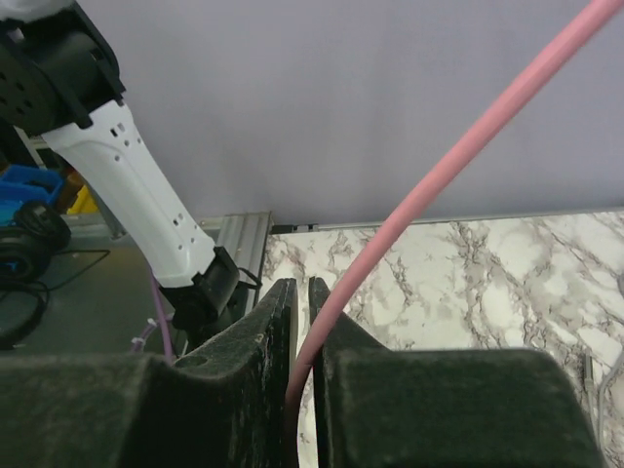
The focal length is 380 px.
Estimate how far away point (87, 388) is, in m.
0.031
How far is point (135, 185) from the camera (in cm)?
36.3
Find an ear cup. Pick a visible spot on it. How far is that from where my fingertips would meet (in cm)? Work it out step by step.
Where the fingertips would meet: pixel (299, 287), depth ≈ 14.9 cm
Ear cup: pixel (24, 255), depth ≈ 62.6 cm
Ahead = object depth - fingertip depth = 62.6 - 14.9 = 47.7 cm
Right of the fingertips ≈ -47.5 cm
Down from the fingertips ≈ 1.2 cm
Total distance = sqrt(ahead^2 + right^2 + down^2) = sqrt(47.7^2 + (-47.5)^2 + 1.2^2) = 67.3 cm
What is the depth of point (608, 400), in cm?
42.6
